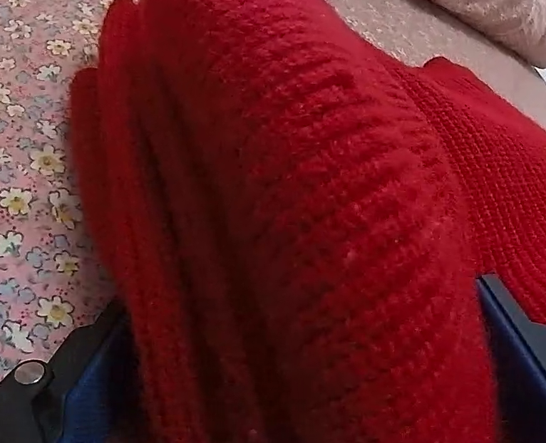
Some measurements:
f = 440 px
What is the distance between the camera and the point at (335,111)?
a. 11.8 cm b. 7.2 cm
b. 7.2 cm
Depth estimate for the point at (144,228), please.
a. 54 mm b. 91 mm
b. 91 mm
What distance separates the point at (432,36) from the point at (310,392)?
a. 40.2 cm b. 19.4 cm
a. 40.2 cm
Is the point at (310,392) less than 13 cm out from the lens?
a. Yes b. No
a. Yes
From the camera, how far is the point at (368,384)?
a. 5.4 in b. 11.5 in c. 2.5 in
c. 2.5 in
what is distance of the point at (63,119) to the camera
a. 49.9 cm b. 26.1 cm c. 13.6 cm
c. 13.6 cm
